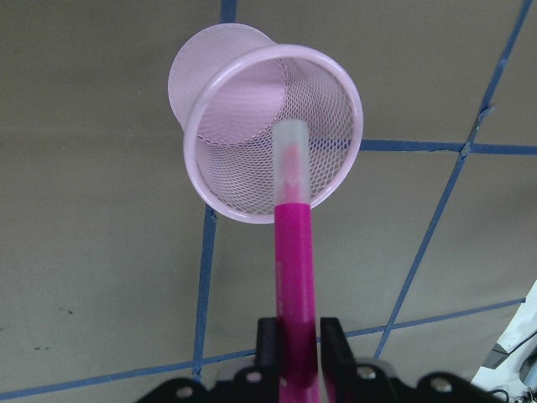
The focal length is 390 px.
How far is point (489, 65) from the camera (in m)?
0.327
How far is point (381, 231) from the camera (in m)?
0.391
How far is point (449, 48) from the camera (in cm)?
30.6
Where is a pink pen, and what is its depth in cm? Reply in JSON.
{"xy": [295, 279], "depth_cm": 15.2}
